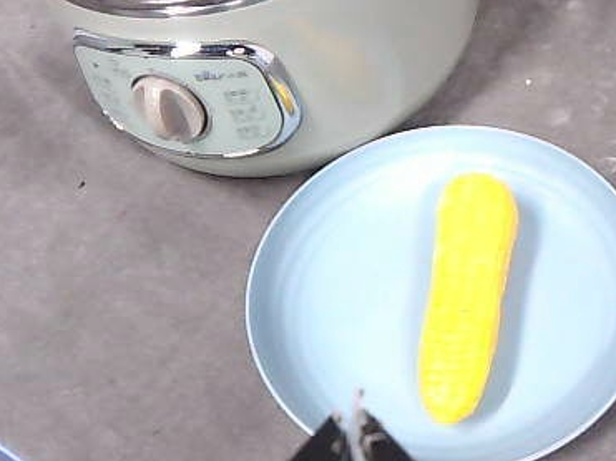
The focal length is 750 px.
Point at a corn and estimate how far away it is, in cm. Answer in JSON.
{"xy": [477, 224], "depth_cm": 36.5}
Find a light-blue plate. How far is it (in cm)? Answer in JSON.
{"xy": [341, 272], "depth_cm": 40.5}
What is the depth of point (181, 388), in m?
0.393
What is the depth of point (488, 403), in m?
0.352
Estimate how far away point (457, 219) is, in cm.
36.8
